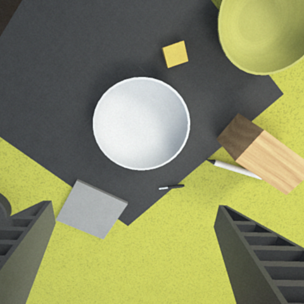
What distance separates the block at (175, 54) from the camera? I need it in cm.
Around 31.8 centimeters
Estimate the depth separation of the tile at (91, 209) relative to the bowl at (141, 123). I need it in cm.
Around 6.8 centimeters
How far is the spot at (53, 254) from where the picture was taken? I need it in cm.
Around 50.2 centimeters
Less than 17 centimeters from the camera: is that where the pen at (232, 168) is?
No
